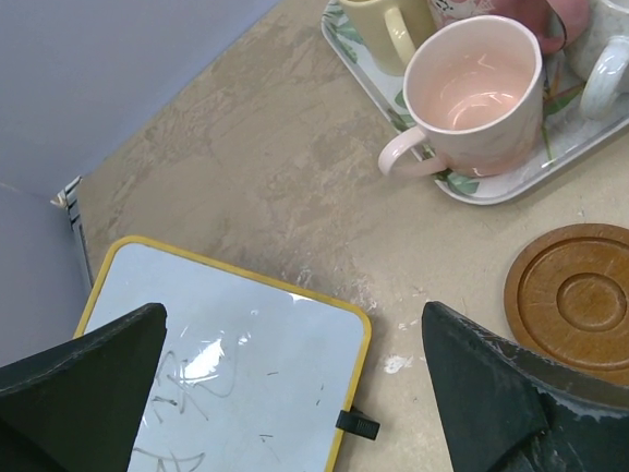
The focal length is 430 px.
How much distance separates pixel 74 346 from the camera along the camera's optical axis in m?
0.10

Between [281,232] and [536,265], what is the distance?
0.23 meters

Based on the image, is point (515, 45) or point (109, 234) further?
point (109, 234)

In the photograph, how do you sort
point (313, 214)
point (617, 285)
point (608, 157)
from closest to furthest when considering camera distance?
point (617, 285), point (608, 157), point (313, 214)

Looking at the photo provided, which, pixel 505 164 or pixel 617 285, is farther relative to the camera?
pixel 505 164

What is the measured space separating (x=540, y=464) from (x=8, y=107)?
644 mm

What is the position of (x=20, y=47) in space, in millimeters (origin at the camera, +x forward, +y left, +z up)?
(477, 332, 213)

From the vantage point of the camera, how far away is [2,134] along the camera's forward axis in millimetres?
544

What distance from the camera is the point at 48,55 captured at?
0.49 meters

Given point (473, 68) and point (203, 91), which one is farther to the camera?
point (203, 91)

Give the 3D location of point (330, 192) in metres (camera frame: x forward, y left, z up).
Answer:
(0.414, -0.016, 0.042)

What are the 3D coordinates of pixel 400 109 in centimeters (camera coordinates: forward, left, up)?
(40.1, -8.1, 11.9)

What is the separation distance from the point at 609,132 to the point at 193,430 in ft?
1.21

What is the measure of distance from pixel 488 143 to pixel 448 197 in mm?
81

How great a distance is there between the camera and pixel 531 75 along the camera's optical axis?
28.1cm

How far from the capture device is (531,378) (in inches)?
3.11

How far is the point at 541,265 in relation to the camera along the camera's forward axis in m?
0.30

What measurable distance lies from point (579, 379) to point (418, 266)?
0.904 feet

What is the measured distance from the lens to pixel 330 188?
1.361ft

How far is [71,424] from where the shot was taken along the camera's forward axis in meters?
0.09

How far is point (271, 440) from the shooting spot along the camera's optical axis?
1.019ft

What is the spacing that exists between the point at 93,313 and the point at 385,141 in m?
0.29

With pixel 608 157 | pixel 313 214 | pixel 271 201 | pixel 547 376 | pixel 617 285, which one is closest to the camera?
pixel 547 376
